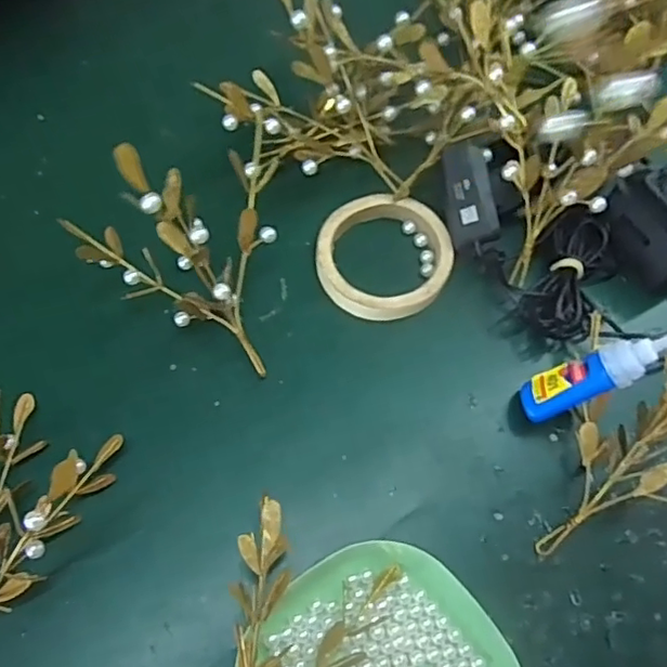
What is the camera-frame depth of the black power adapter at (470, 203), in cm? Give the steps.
Edge pixels: (456, 143), (477, 244)
Physical span across the view: about 7.4 cm
Apparent span = sqrt((477 - 456)^2 + (244 - 143)^2) = 103 px
Focal length: about 630 px
Depth = focal length * physical span / apparent span = 630 * 7.4 / 103 = 45.3 cm
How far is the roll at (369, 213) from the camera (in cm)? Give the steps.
Edge pixels: (314, 257), (454, 257)
Physical span across the view: about 10.3 cm
Apparent span = 454 - 314 = 140 px
Depth = focal length * physical span / apparent span = 630 * 10.3 / 140 = 46.4 cm
